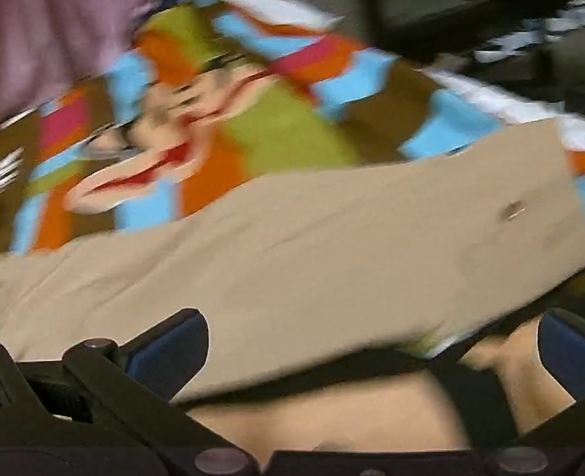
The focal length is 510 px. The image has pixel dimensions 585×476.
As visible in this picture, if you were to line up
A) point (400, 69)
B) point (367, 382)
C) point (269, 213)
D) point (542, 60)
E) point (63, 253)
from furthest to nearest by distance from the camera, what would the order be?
point (542, 60), point (63, 253), point (400, 69), point (269, 213), point (367, 382)

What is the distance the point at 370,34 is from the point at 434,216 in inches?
34.12

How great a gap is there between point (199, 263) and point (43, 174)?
1.594ft

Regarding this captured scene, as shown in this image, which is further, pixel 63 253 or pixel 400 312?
pixel 63 253

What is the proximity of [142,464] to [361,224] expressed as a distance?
274mm

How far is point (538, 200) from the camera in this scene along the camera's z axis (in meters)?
0.26

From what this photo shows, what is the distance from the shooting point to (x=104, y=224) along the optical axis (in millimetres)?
523

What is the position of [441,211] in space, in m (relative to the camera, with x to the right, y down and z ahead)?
(0.090, -0.015, 0.301)

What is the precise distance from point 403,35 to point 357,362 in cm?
96.9

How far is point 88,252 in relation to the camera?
1.467ft

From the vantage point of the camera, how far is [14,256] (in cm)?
52.7

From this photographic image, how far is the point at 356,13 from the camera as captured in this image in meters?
1.03

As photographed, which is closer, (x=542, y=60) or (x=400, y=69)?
(x=400, y=69)

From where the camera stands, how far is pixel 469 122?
346 mm

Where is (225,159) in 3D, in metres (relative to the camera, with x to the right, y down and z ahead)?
(-0.059, -0.067, 0.443)

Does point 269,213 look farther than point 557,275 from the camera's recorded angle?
Yes

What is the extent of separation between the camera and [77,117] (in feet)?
2.79

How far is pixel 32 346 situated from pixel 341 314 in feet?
0.85

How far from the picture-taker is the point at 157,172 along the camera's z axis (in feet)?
1.90

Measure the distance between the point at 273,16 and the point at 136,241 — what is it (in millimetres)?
524

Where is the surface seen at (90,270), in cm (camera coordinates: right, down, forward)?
(-17.5, 3.1, 41.8)

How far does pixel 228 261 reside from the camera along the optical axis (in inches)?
13.20

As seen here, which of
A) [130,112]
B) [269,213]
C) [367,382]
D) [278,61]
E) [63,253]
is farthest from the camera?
[130,112]
